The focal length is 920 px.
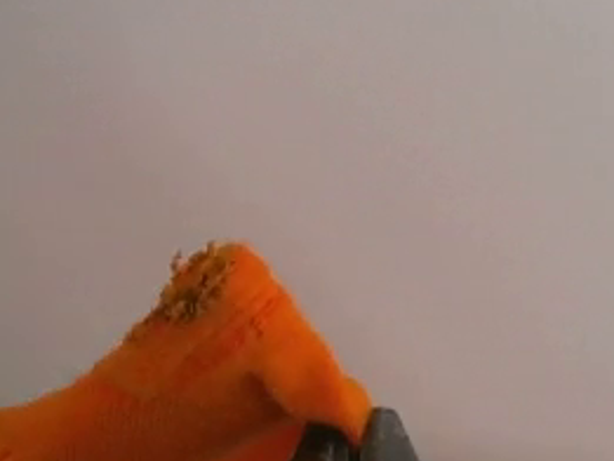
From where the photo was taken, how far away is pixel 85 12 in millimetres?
303

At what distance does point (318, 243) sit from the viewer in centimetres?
37.6

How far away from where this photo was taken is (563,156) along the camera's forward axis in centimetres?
31.3

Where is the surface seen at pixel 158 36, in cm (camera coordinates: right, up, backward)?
(-4.7, 6.1, -30.5)

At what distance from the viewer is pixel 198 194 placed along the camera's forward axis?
0.365 metres

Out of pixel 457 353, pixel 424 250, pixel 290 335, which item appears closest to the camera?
pixel 290 335

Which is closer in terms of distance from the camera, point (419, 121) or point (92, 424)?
point (92, 424)

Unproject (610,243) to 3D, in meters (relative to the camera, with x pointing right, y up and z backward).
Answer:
(0.115, -0.005, -0.342)

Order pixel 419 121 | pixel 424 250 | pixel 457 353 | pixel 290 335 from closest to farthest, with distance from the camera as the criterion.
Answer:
pixel 290 335
pixel 419 121
pixel 424 250
pixel 457 353

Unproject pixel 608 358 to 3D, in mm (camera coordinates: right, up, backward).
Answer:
(136, -58, -404)

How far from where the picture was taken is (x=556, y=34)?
0.902ft

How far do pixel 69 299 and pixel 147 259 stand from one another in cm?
6.1

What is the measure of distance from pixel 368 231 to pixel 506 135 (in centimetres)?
7.6

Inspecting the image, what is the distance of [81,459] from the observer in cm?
16.0

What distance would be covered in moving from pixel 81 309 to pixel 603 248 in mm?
249

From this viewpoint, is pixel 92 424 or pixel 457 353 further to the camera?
pixel 457 353

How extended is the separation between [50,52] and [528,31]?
15.7 cm

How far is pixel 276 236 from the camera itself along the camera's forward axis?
0.377 m

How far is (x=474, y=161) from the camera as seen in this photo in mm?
323

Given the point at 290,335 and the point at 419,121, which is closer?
the point at 290,335

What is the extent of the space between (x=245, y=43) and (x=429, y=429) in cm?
26.4

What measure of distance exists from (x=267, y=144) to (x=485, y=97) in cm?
8.2

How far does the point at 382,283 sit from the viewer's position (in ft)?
1.275
